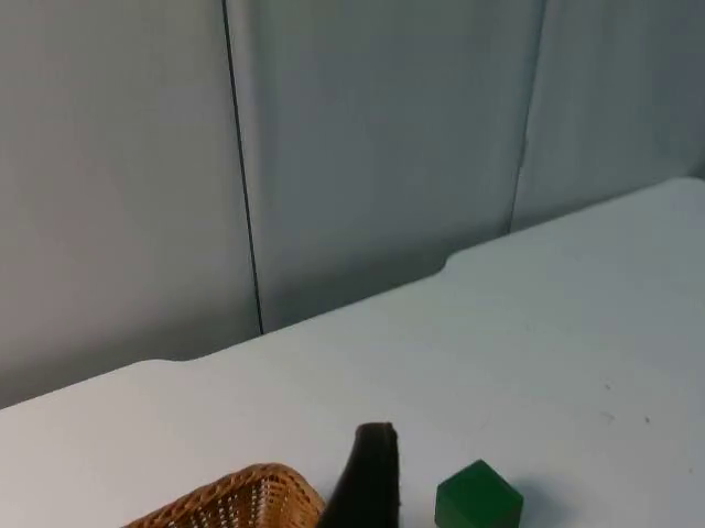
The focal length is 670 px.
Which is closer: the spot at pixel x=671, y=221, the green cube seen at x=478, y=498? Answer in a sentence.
Looking at the spot at pixel x=671, y=221 and the green cube seen at x=478, y=498, the camera sits closer to the green cube seen at x=478, y=498.

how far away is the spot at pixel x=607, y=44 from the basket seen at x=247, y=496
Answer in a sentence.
Between the basket seen at x=247, y=496 and the spot at pixel x=607, y=44, the distance is 74.4 cm.

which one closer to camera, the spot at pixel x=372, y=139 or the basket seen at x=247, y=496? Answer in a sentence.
When the spot at pixel x=372, y=139 and the basket seen at x=247, y=496 are compared by distance to the camera, the closer is the basket seen at x=247, y=496.

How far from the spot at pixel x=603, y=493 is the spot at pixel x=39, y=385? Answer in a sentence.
Taking depth into account, the spot at pixel x=39, y=385 and the spot at pixel x=603, y=493 are 59.6 cm apart.

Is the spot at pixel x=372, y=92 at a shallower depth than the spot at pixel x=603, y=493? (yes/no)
No

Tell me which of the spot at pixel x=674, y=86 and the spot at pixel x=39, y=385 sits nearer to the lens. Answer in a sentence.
Between the spot at pixel x=39, y=385 and the spot at pixel x=674, y=86, the nearer to the camera turns out to be the spot at pixel x=39, y=385.

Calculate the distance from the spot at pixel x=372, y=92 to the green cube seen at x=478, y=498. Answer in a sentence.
Going straight from the spot at pixel x=372, y=92 to the green cube seen at x=478, y=498 covers 45.7 cm.

